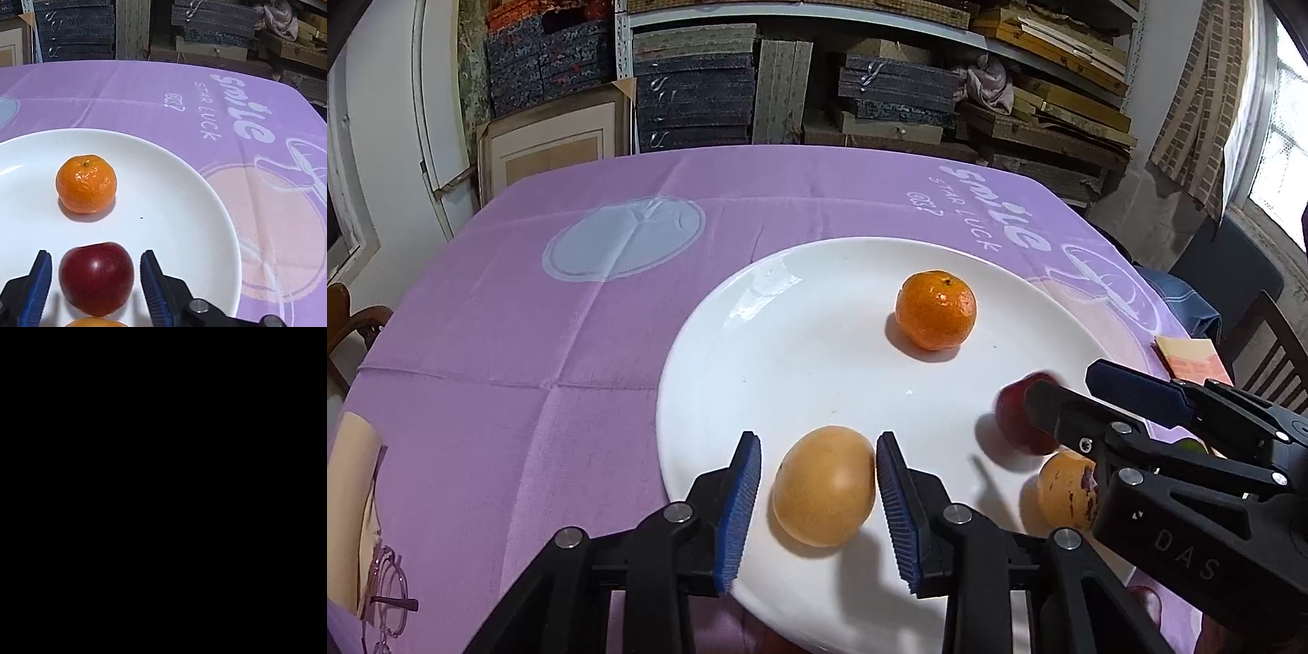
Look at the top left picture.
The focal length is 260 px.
Guess how far the tangerine near (86, 184) is from the lens. Use inches.
Approx. 7.0 in
Depth to the dark red apple near (97, 278), please. Use inches.
Approx. 4.4 in
What depth would a depth sensor at the camera report for pixel (21, 27)? Use inches.
Approx. 38.4 in
Camera-to-pixel (159, 156) range? Use inches.
Approx. 9.0 in
